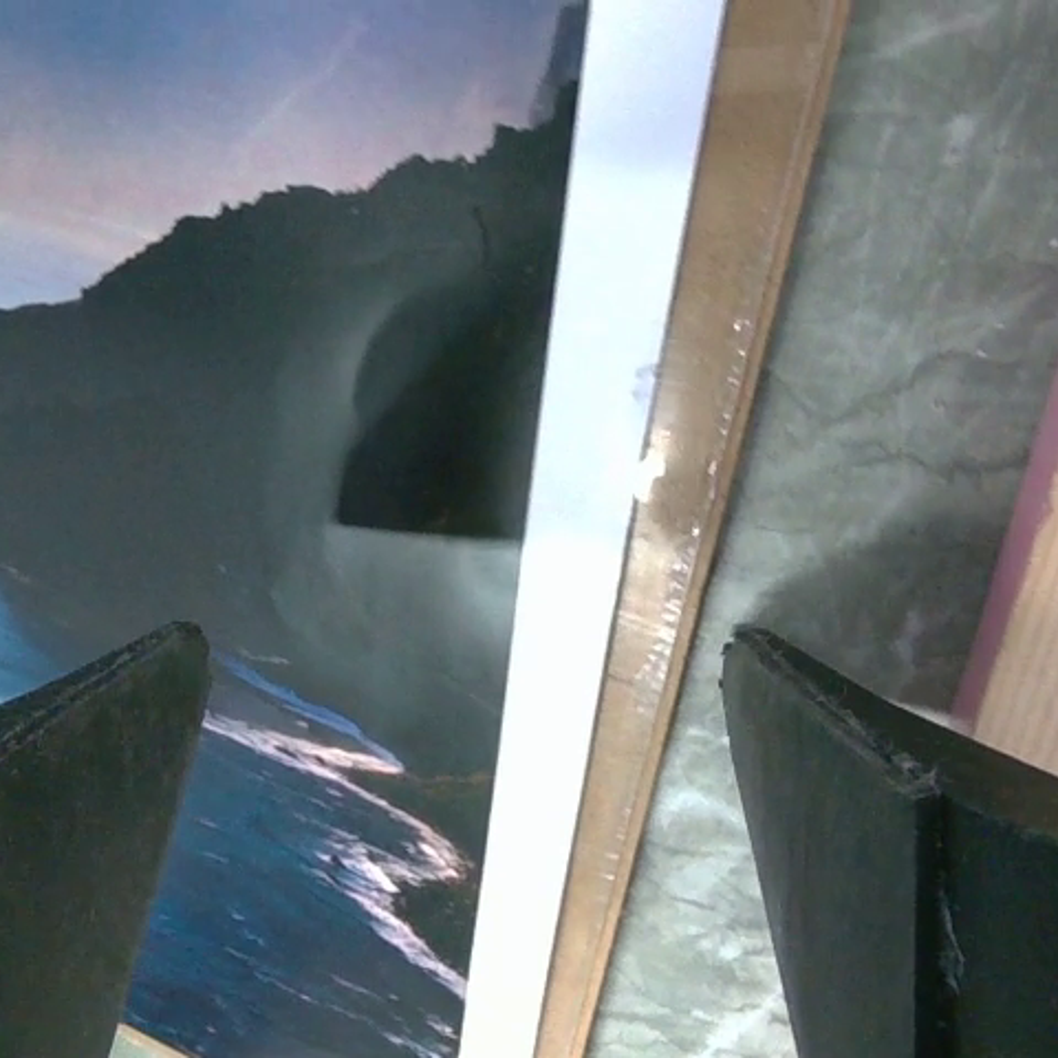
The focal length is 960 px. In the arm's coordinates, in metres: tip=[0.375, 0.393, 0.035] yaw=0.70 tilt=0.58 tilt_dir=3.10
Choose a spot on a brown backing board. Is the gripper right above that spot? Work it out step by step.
Brown backing board: at (779, 45)
Where the gripper would land: (504, 601)
Error right in the image ~ 0.034 m
Error up in the image ~ 0.084 m
Image right, in the arm's axes = (cos(yaw), sin(yaw)) = (cos(0.70), sin(0.70)) = (0.765, 0.644)
Image up, in the arm's axes = (-sin(yaw), cos(yaw)) = (-0.644, 0.765)
Move = error right * image right + error up * image up = 0.034 * (0.765, 0.644) + 0.084 * (-0.644, 0.765) = (-0.028, 0.086) m
New position = tip + move = (0.375, 0.393) + (-0.028, 0.086) = (0.347, 0.479) m
Distance to move = sqrt((-0.028)**2 + 0.086**2) = 0.090 m
Lined up (within 0.02 m)? 0.090 >= 0.02, so no
